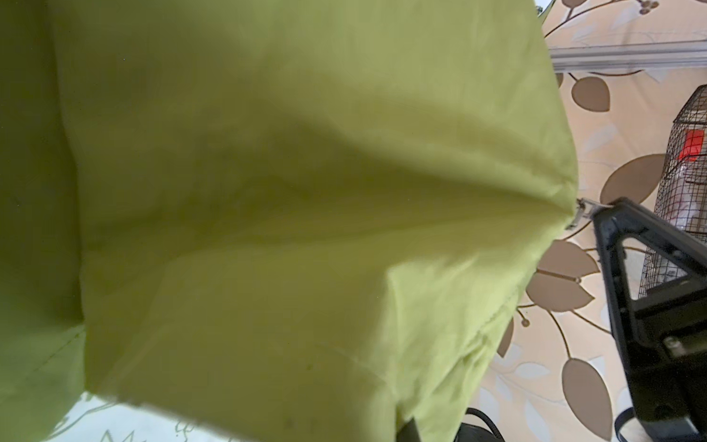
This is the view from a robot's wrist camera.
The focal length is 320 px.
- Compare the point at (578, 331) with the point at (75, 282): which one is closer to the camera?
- the point at (75, 282)
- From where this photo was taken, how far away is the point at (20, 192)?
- 10.7 centimetres
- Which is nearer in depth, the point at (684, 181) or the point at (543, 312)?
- the point at (684, 181)
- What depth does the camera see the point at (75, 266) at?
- 11.9 centimetres
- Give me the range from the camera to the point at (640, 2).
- 57.0 centimetres
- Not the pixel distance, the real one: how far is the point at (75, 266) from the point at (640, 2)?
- 88.0 centimetres
